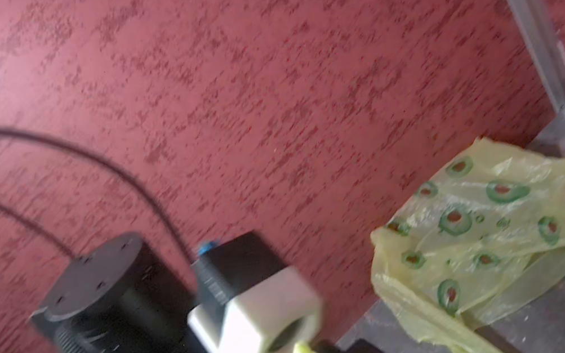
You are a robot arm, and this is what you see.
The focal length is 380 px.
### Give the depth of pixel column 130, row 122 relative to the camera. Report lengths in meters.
0.590 m

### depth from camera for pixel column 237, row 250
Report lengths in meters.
0.155 m

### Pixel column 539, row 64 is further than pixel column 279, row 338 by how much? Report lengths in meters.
0.519 m

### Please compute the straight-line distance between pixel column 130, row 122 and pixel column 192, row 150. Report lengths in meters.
0.089 m

